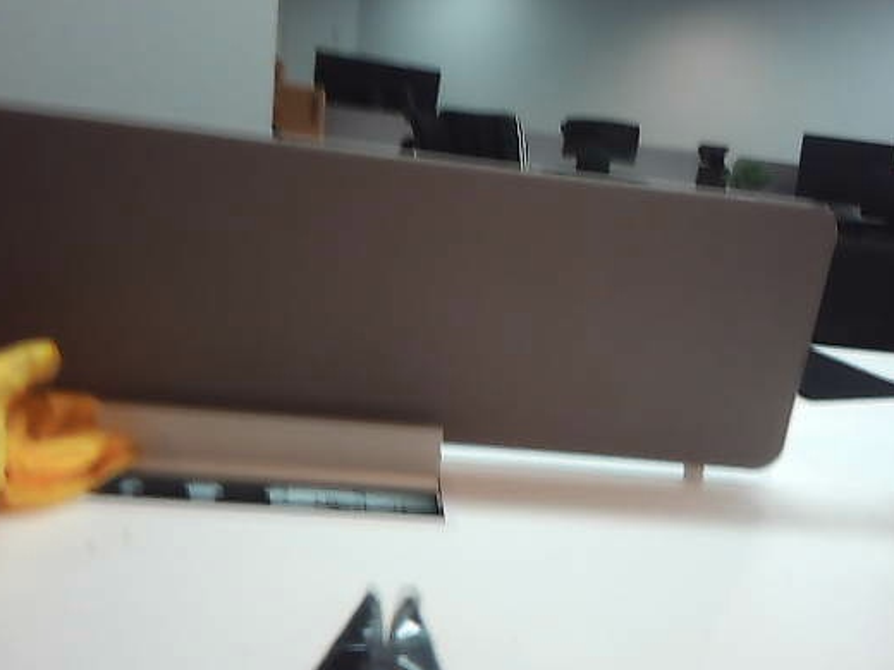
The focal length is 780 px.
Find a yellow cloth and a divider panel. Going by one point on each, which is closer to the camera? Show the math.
Yellow cloth: pixel (2, 435), depth ≈ 71.3 cm
Divider panel: pixel (365, 304), depth ≈ 84.7 cm
Compare the depths: 71.3 < 84.7
Closer to the camera: yellow cloth
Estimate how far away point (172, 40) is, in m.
2.260
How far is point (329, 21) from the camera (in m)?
4.632
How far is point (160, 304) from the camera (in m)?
0.820
